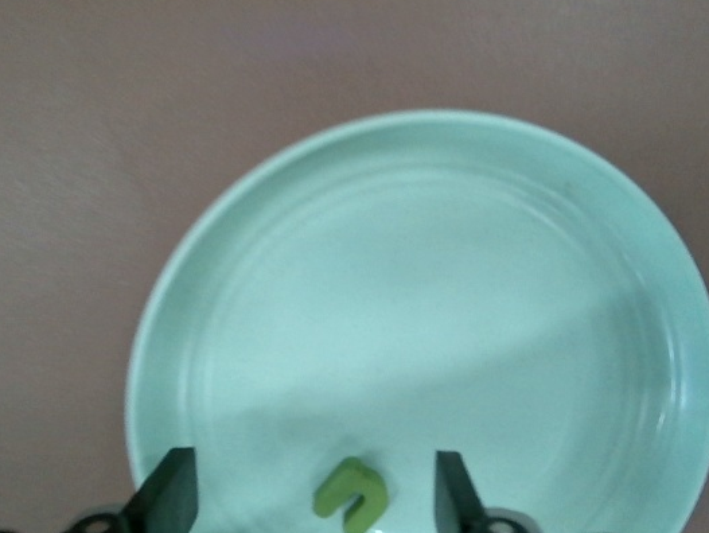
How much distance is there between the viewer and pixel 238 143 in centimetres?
18.1

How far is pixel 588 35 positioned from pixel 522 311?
99 millimetres

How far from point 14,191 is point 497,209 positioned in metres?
0.166

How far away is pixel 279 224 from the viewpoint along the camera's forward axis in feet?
0.572

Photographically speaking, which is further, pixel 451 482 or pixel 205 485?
pixel 205 485

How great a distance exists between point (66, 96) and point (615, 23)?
7.51 inches

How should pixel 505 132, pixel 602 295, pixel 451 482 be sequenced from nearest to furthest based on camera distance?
pixel 451 482, pixel 505 132, pixel 602 295

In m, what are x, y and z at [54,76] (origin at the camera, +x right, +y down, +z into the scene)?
(-0.100, -0.064, 0.175)

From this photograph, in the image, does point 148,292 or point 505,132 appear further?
point 148,292

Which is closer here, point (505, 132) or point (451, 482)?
point (451, 482)

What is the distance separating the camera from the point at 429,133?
16.6 centimetres

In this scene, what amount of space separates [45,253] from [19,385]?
49 mm

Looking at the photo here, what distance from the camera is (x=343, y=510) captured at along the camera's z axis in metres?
0.189

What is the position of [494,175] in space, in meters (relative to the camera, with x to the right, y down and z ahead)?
(0.047, -0.030, 0.175)

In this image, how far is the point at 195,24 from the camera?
0.176m

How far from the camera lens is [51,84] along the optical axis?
0.175 meters

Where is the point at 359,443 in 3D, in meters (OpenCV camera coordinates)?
(0.002, 0.064, 0.187)

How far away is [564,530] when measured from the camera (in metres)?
0.192

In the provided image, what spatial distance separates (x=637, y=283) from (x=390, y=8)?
0.415 ft

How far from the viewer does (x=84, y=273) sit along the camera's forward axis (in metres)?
0.182

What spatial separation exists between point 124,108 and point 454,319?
135 millimetres

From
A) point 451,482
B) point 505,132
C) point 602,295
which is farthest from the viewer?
point 602,295

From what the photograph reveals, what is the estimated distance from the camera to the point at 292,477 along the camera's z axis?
186 millimetres
